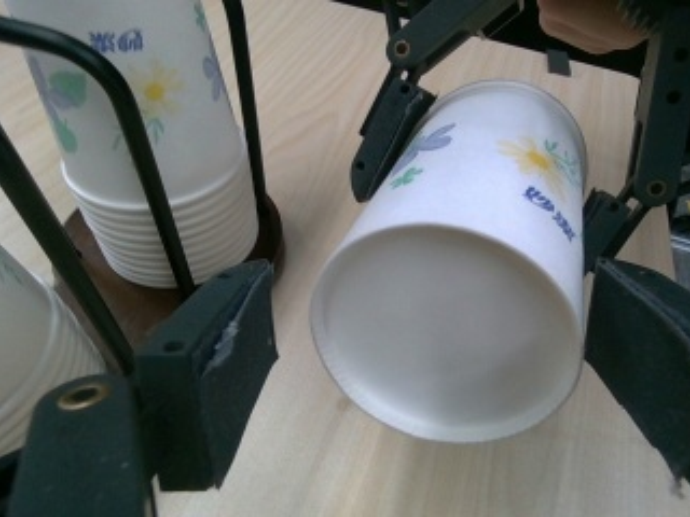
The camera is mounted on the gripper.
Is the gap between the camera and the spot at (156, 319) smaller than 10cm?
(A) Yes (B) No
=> (B) No
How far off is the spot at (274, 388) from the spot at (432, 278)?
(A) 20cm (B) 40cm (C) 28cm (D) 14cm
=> (D) 14cm
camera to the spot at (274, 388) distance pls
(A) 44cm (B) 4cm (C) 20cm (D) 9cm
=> (C) 20cm
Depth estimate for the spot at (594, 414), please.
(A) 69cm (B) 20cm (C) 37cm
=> (B) 20cm
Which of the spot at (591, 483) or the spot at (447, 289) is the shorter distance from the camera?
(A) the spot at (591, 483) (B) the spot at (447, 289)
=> (B) the spot at (447, 289)
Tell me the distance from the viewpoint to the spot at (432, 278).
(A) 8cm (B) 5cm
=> (A) 8cm
